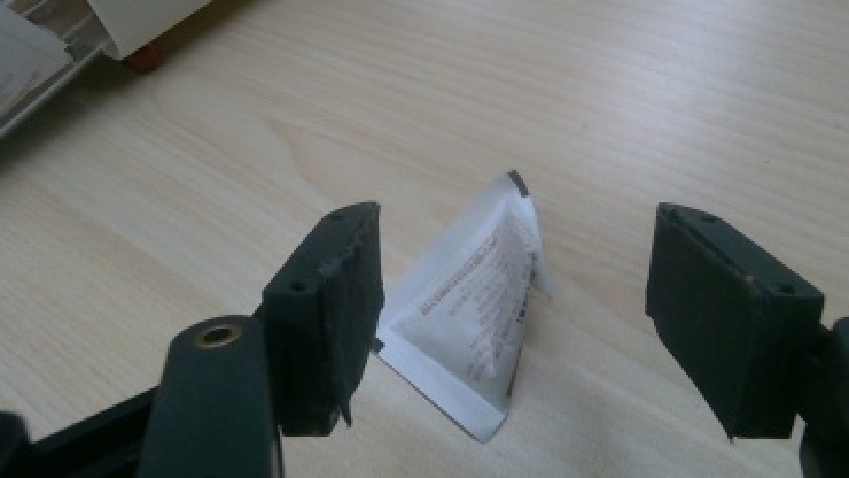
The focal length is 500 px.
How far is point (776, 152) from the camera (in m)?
0.192
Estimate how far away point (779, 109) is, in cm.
20.8
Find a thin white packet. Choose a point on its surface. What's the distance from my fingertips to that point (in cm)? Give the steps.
Where the fingertips would meet: at (509, 231), depth ≈ 11.2 cm
Thin white packet: at (450, 320), depth ≈ 14.5 cm
Forward = object depth − fingertip depth = 14.5 − 11.2 = 3.3 cm
Right of the fingertips ≈ -1.4 cm
Down from the fingertips ≈ 2.8 cm
Total distance = √(forward² + right² + down²) = √(3.3² + (-1.4)² + 2.8²) = 4.5 cm
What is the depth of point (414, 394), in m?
0.137
